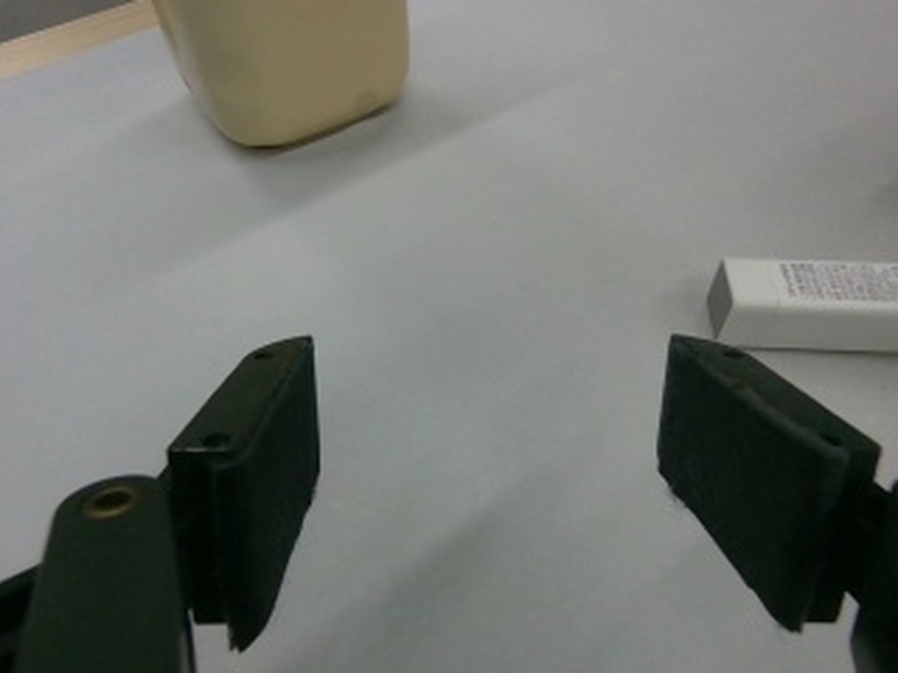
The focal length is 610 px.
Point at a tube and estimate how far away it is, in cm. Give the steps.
Pixel: (876, 307)
Endpoints: (870, 352), (873, 262)
Size in the image = √((873 - 870)² + (352 - 262)²) = 90 px
Actual size ≈ 2.5 cm
Distance = focal length × actual size / size in the image = 610 × 2.5 / 90 = 16.9 cm
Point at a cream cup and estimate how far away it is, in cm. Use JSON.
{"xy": [287, 63], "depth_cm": 21.6}
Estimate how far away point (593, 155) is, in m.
0.244
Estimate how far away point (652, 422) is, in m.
0.165
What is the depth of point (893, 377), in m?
0.171
